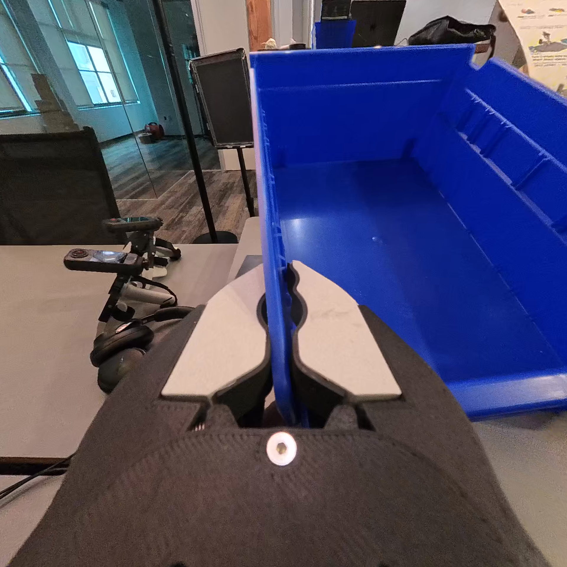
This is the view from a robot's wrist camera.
Which of these is closer to the viewer: the spot at pixel column 109, row 260 or the spot at pixel column 514, row 186? -> the spot at pixel column 514, row 186
Estimate how far from the lens the spot at pixel column 529, row 42 is. (Unit: m) Round it. -> approximately 0.41 m
What is the depth value of the spot at pixel column 470, row 13 (m)? Round it. -> approximately 3.20 m
Check if the spot at pixel column 319, row 247 is closer to camera than the spot at pixel column 166, row 293. -> yes
